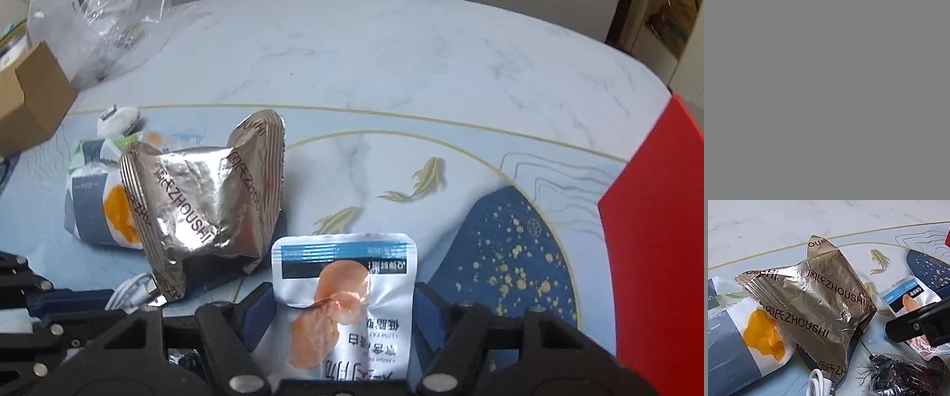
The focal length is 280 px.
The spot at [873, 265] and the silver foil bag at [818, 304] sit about 148 millimetres from each other.
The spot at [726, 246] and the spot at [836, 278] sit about 173 millimetres from each other.
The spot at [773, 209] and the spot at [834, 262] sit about 235 millimetres from each other.
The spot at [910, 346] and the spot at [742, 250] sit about 205 millimetres from each other.
